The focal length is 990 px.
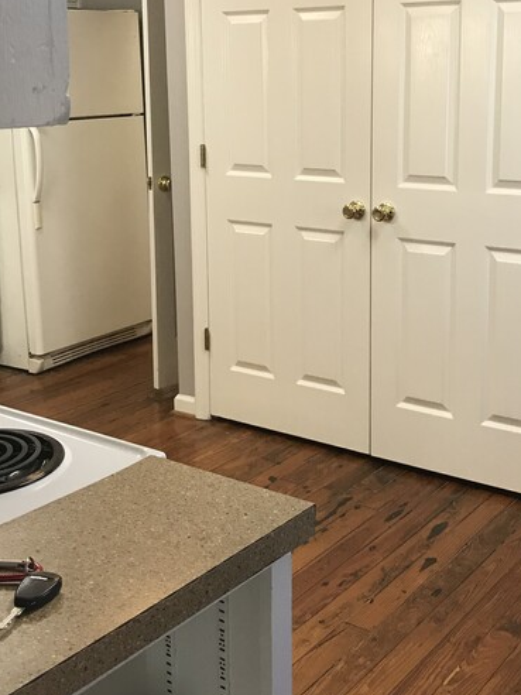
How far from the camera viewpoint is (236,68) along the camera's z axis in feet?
11.5

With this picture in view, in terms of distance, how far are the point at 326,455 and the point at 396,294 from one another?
671 mm

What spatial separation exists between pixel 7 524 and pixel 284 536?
1.09ft

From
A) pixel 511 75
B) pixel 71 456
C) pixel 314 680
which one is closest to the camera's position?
pixel 71 456

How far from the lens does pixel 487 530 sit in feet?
10.1

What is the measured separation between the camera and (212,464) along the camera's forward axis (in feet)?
11.7

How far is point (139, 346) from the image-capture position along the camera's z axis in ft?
16.6

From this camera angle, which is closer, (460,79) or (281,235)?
(460,79)

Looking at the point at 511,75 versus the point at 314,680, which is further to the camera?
the point at 511,75

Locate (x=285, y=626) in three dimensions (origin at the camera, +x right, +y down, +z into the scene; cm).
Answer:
(3, 33, 124)

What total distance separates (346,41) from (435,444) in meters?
1.39

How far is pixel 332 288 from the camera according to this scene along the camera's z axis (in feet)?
11.5

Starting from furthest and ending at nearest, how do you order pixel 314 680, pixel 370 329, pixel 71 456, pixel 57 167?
pixel 57 167, pixel 370 329, pixel 314 680, pixel 71 456

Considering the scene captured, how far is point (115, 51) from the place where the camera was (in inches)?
181

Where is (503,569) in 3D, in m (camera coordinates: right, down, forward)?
(0.68, 0.62, 2.85)

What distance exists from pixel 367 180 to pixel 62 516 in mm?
2291

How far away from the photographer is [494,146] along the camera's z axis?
119 inches

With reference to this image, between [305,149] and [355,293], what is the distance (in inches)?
21.0

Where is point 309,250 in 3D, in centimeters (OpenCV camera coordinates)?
(18, -35, 353)

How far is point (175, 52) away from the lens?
3682mm

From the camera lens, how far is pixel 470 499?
129 inches

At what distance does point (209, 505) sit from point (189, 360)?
9.12 ft
